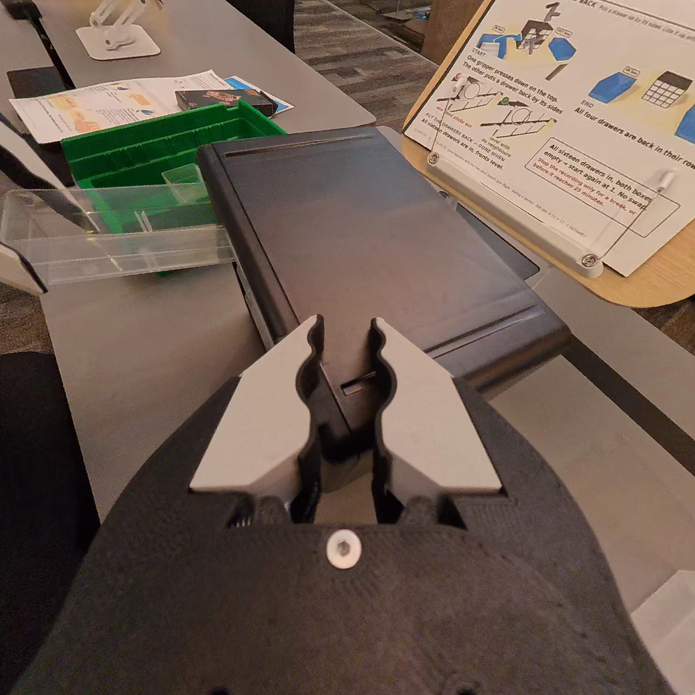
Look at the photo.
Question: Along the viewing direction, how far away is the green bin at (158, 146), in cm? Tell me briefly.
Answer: The green bin at (158, 146) has a depth from the camera of 47.4 centimetres.

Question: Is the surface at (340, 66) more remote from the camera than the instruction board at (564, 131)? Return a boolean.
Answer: true

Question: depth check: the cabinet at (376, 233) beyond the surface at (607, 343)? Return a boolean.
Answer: false

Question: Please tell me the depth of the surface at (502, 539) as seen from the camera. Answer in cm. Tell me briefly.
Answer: The depth of the surface at (502, 539) is 5.4 centimetres.

